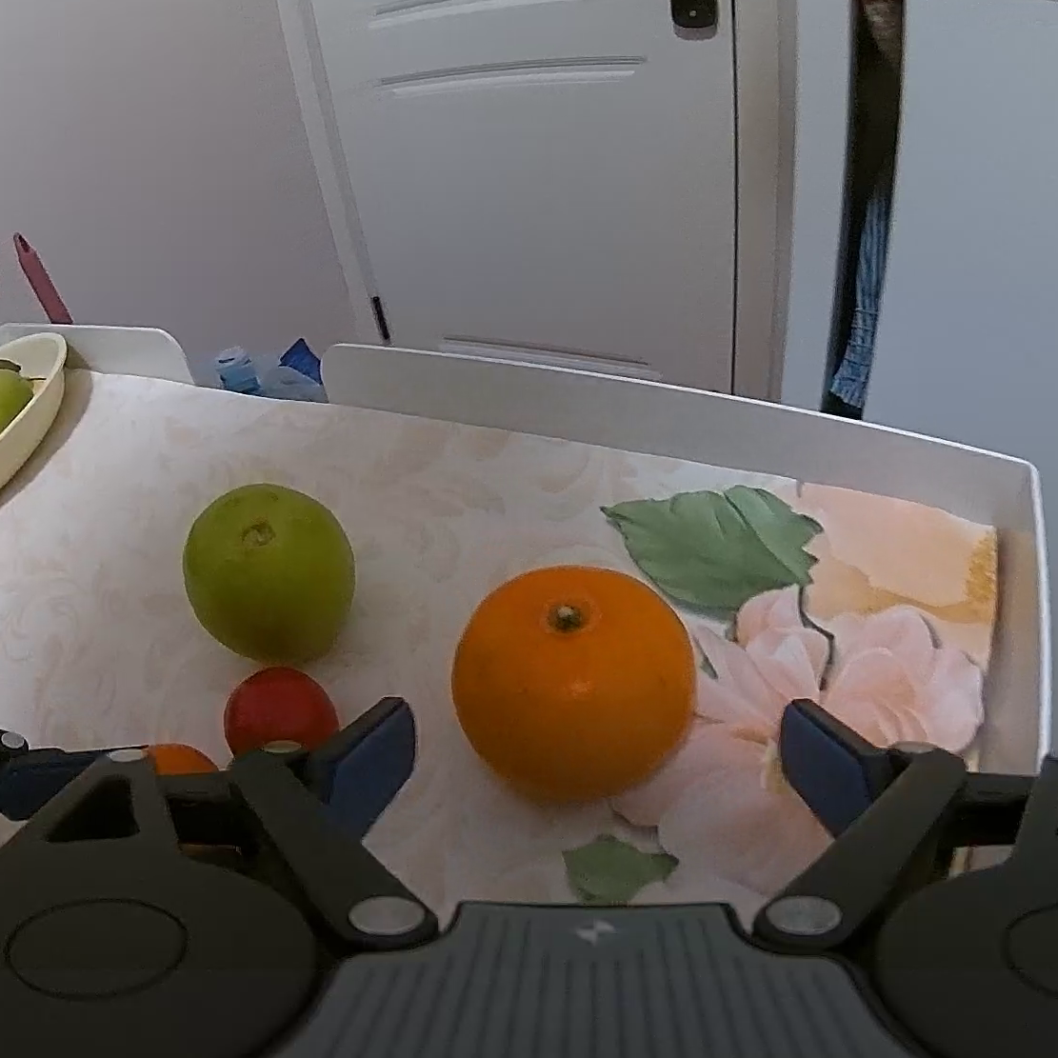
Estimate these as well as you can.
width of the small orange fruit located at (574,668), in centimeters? 5.6 cm
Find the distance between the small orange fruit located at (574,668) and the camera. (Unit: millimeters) 149 mm
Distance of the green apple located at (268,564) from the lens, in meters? 0.178 m
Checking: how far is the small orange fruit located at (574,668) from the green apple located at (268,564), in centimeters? 9.1 cm
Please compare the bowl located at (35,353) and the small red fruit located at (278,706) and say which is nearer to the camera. the small red fruit
